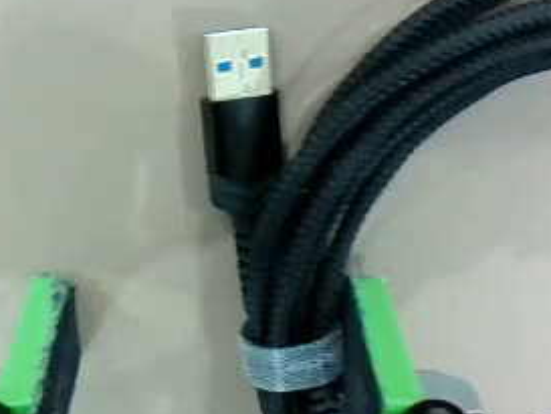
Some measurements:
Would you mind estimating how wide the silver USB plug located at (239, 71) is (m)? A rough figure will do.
It measures about 0.01 m.
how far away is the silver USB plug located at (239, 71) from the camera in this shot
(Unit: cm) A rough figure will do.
Estimated at 13 cm.
